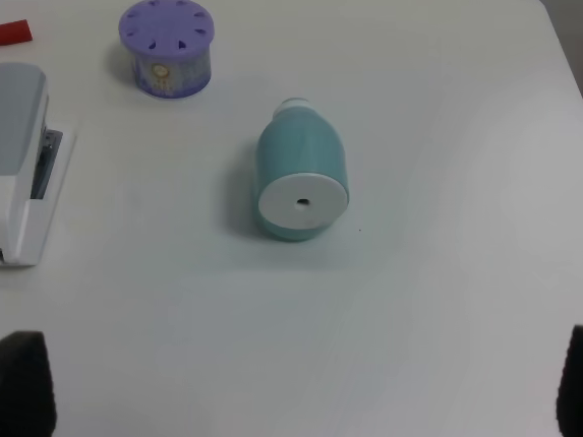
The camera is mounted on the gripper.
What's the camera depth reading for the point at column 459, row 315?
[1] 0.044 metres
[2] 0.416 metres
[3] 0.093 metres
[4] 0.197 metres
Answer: 2
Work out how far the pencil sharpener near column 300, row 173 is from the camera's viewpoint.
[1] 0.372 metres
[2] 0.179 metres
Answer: 1
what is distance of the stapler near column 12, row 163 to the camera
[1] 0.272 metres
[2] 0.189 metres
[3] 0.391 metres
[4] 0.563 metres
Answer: 3
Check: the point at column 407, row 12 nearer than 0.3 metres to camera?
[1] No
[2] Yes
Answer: 1
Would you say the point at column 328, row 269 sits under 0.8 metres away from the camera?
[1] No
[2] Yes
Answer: 2
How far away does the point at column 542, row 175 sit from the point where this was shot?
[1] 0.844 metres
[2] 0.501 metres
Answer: 2
